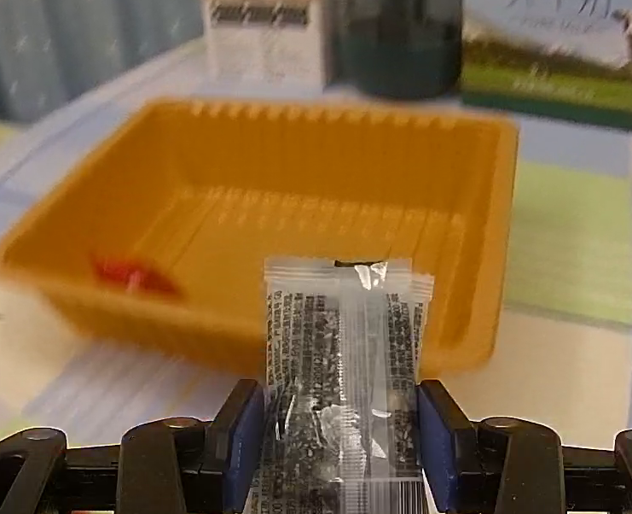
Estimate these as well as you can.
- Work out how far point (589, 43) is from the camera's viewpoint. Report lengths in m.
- Looks like 0.504 m.
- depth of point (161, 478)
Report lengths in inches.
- Maybe 3.1 in.
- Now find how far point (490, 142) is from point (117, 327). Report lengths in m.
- They're about 0.253 m apart.
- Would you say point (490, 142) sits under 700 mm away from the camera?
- yes
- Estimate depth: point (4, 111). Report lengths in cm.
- Maybe 125.1 cm.
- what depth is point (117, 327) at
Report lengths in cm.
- Its depth is about 34.1 cm.
